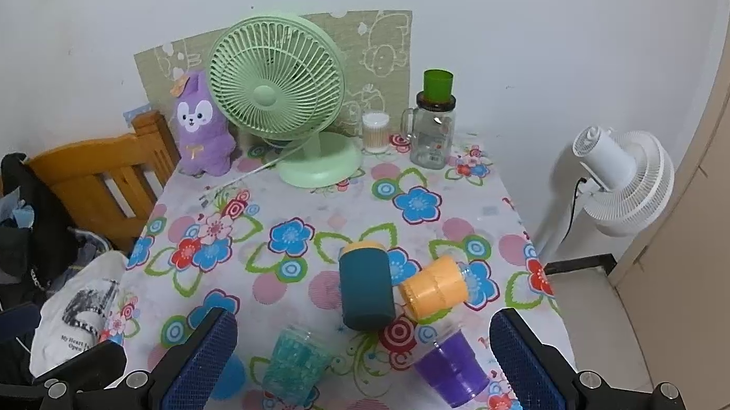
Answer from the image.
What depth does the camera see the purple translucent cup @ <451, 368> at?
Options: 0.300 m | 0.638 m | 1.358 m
0.300 m

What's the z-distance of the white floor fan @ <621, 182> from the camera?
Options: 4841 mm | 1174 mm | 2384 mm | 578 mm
578 mm

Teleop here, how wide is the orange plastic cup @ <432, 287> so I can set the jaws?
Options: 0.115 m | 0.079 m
0.079 m

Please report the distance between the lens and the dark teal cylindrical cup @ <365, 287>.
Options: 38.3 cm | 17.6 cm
38.3 cm

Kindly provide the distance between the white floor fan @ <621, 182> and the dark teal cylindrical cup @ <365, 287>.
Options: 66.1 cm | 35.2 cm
66.1 cm

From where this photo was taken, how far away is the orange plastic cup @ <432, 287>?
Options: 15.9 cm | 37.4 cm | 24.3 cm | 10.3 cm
37.4 cm

